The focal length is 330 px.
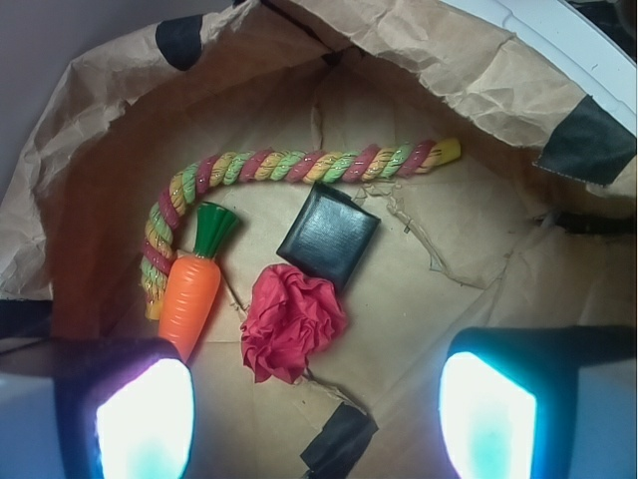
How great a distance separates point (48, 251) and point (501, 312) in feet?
0.73

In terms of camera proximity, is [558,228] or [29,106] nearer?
[29,106]

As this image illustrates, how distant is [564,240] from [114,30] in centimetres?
21.7

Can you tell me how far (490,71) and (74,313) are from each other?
212mm

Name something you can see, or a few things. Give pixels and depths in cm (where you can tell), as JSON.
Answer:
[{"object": "toy carrot", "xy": [188, 294], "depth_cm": 18.9}, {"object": "striped rope toy", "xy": [298, 167]}, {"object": "red paper ball", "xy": [292, 321], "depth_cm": 16.4}, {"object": "black box", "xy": [329, 234], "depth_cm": 17.8}, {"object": "brown paper bag", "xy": [478, 80], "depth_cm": 9.2}]

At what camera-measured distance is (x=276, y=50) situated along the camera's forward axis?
130 mm

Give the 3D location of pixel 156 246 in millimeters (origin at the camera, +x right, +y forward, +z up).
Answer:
(-88, 194, -2)

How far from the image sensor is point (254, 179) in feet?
0.64

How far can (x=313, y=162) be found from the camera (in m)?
0.18

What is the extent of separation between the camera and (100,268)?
0.638 feet

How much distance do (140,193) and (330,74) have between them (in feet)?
0.44

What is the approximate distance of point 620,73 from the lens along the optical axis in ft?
0.56

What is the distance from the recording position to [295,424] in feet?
0.64

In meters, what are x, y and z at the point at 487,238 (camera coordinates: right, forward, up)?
(0.103, 0.180, 0.004)

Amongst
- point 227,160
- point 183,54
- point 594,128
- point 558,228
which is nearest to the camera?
point 594,128

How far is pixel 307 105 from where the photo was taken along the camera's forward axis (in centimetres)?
19.8

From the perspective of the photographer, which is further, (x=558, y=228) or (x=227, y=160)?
(x=227, y=160)

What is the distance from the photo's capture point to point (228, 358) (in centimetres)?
20.3
